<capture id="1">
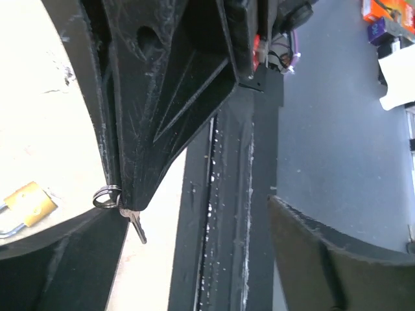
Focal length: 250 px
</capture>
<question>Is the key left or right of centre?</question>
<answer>left</answer>
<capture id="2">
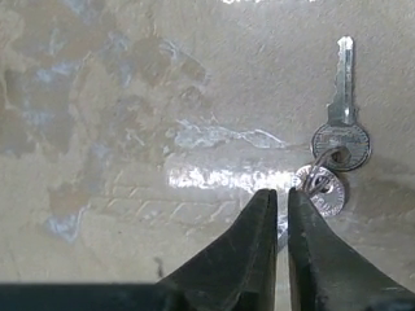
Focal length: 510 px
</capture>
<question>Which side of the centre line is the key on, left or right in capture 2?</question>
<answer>right</answer>
